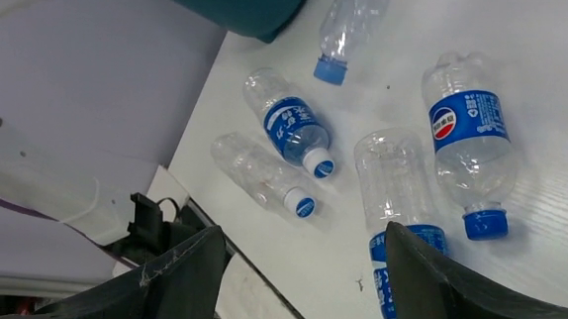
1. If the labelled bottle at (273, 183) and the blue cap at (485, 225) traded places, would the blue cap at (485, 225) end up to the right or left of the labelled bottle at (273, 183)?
left
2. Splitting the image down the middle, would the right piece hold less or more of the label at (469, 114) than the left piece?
more
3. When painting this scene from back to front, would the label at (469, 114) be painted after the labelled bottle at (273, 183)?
yes
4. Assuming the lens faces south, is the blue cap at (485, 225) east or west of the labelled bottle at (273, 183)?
west
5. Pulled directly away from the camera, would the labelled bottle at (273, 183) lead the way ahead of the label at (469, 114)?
yes
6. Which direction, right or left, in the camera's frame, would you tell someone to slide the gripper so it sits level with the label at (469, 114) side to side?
right
